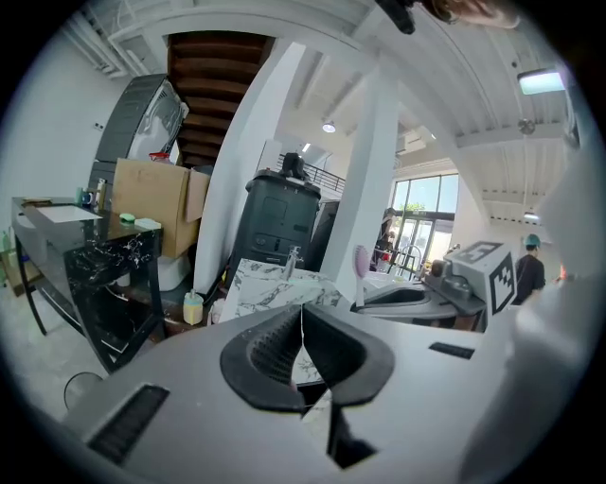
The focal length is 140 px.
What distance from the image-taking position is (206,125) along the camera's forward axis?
1.523 m

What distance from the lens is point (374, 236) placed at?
831 mm

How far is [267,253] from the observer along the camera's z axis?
977 mm

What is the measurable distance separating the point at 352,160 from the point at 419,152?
20.603 ft

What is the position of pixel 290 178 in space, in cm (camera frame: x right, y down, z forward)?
(-6.8, -38.6, 88.1)

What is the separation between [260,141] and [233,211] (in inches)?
40.28

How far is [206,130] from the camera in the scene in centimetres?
167.8

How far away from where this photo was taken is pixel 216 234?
2.762 feet

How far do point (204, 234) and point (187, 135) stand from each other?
2.209 m

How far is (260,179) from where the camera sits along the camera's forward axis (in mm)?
908

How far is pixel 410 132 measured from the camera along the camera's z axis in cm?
365.2

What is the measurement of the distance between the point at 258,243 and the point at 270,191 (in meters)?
0.361

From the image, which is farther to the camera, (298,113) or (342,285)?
(298,113)

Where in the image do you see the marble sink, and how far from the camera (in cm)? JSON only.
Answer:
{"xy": [271, 284], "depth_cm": 59.9}

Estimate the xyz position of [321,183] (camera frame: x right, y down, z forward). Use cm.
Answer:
(96.7, -252.6, 639.0)

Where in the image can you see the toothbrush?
[362, 261]

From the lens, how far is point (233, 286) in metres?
0.388

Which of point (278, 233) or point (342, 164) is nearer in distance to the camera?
point (278, 233)

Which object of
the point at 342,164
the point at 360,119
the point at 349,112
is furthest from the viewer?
the point at 342,164
